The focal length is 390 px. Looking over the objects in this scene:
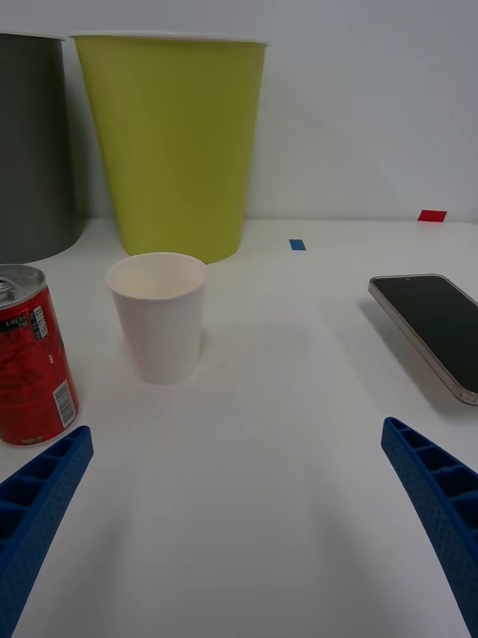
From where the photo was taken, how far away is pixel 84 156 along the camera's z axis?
1.786 ft

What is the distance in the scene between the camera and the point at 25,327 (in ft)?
0.668

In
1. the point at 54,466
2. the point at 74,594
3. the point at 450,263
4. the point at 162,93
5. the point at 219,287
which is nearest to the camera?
the point at 54,466

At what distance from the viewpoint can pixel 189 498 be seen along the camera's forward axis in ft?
0.726

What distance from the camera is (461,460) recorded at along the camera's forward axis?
249 millimetres

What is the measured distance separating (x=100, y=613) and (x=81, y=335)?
0.740ft

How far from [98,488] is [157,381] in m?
0.091

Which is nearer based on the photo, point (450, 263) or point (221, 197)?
point (221, 197)

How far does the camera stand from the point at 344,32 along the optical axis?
489mm

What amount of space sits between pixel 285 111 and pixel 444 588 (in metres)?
0.549

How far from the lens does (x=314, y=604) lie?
0.588 feet

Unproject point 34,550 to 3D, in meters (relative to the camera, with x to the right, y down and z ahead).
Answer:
(-0.051, 0.057, 0.096)

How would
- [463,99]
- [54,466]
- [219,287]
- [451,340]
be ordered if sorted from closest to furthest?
1. [54,466]
2. [451,340]
3. [219,287]
4. [463,99]

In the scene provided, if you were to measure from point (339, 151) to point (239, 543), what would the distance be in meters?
0.542

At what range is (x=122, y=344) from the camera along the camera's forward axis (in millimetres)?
340

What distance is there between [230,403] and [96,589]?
13.7 centimetres

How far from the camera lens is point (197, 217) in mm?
441

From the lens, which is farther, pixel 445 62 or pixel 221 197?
pixel 445 62

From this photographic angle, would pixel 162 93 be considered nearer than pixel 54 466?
No

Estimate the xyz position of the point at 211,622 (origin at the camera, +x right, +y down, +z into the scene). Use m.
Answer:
(-0.012, 0.135, 0.172)

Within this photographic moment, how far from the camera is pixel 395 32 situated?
492 mm

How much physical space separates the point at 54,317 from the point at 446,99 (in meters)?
0.593

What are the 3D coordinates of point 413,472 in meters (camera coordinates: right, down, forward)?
(0.053, 0.046, 0.116)
